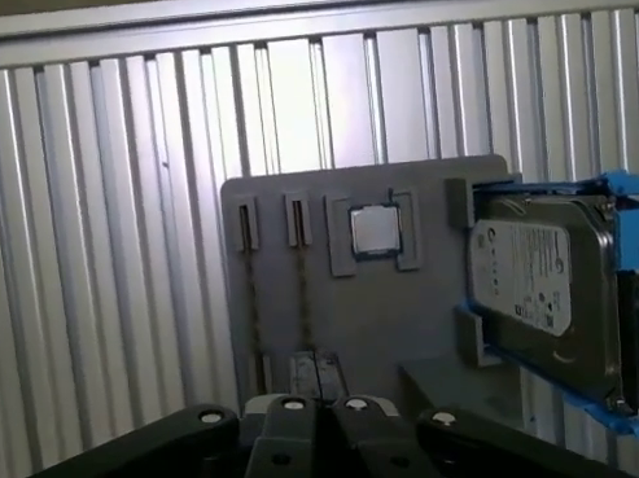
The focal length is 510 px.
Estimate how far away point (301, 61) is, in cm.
36.5
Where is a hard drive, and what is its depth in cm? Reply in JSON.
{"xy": [563, 308], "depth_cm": 25.7}
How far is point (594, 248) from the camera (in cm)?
23.0
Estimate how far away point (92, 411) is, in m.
0.379
